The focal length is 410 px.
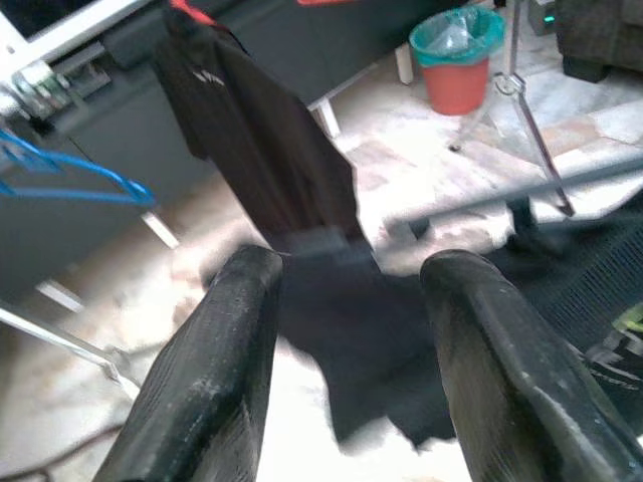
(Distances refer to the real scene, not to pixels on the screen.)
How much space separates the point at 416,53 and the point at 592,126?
0.56 metres

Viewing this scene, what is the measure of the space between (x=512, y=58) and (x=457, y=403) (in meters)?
1.04

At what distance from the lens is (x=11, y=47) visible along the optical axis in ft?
3.65

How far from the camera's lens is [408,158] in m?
1.29

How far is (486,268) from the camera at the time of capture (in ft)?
0.27

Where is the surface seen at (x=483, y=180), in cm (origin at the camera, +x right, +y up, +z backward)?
(44.8, 17.4, -115.5)

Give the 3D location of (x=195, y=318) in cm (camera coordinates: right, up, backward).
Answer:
(-2.1, -1.3, -6.6)

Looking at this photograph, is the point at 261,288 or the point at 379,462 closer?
the point at 261,288

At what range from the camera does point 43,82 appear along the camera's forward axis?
114.4 cm

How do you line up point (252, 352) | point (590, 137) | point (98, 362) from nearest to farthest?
point (252, 352) < point (98, 362) < point (590, 137)

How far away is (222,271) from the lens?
0.08 metres

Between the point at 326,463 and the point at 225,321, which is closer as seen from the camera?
the point at 225,321

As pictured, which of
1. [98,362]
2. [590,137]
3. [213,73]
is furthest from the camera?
[590,137]

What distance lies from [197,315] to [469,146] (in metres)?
1.31

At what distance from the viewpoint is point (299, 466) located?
0.86 m

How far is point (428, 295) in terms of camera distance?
9.9cm

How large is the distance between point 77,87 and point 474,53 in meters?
1.11

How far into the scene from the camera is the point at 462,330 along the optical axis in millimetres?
75

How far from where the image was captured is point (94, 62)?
113.9 cm

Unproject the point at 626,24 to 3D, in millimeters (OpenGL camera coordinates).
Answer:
(813, 588, -1099)

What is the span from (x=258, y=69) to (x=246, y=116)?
7.9cm

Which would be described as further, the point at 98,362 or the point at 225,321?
the point at 98,362
